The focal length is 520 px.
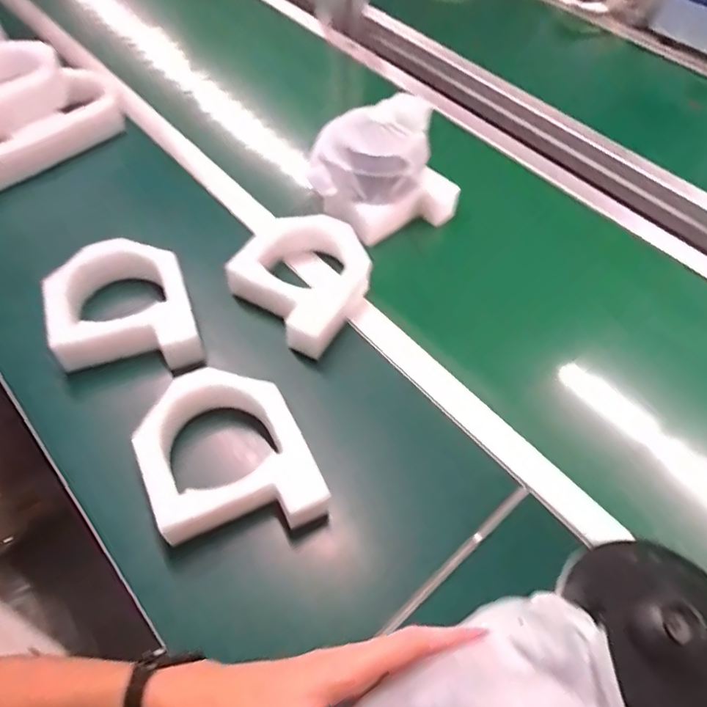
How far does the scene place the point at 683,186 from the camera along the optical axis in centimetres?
101.5

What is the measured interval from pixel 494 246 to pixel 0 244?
780 mm

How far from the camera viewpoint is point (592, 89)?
1.33 m

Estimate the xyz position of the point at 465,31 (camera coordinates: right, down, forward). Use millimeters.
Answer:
(282, -812, 1315)

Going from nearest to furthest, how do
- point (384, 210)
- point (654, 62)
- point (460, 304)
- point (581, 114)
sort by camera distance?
point (384, 210) → point (460, 304) → point (654, 62) → point (581, 114)

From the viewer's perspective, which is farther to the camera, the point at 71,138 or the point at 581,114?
the point at 581,114

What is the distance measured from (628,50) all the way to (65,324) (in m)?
1.38

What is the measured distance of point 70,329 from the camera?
538 millimetres

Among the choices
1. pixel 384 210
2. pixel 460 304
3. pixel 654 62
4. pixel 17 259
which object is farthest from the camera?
pixel 654 62

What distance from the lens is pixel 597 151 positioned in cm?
102.6

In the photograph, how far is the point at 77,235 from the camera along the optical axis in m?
0.78

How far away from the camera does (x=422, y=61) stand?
1.10 m

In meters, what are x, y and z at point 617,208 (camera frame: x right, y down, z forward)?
(0.535, -0.294, 1.060)

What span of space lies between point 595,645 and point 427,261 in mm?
665

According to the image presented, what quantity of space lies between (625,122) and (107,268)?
1.35 metres

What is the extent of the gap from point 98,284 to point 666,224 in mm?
996

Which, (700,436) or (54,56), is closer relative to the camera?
(54,56)

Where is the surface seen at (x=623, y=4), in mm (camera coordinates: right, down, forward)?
(601, -778, 1165)

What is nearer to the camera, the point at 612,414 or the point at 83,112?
the point at 83,112

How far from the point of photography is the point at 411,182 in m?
0.70

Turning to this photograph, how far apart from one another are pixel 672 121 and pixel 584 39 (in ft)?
1.02

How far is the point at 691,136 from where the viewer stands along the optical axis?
1316mm

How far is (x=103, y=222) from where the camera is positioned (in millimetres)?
759
